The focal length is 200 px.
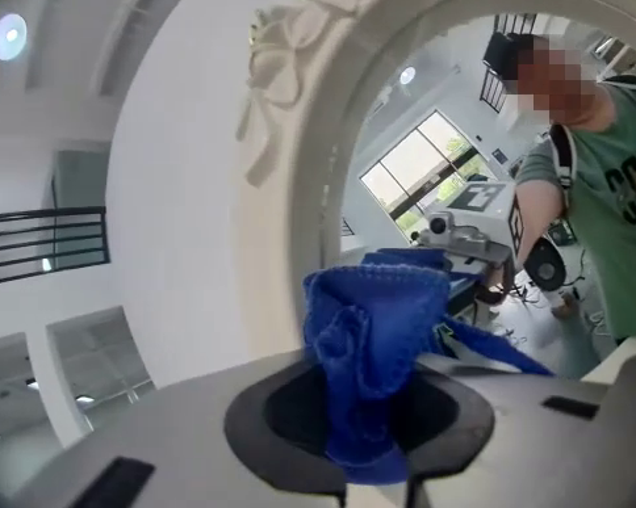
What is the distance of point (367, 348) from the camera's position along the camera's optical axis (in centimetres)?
8.3

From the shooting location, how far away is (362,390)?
0.078 metres

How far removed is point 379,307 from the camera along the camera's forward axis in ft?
0.286

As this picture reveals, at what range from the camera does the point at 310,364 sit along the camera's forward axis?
8.3cm

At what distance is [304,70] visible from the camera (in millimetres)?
79

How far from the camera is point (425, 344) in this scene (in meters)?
0.077

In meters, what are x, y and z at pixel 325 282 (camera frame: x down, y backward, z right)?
(0.014, -0.099, 0.003)

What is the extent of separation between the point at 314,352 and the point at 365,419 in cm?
4.3

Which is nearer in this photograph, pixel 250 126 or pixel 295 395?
pixel 295 395

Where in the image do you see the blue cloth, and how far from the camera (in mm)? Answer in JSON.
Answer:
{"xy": [372, 332], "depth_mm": 84}

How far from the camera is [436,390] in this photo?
0.191 feet

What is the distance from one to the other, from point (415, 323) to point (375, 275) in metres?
0.029

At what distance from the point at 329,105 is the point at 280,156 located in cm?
3.7

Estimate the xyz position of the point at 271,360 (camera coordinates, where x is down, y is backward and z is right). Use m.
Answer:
(0.050, -0.088, -0.023)

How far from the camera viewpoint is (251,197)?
11.7 centimetres

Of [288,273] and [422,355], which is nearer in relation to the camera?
[422,355]
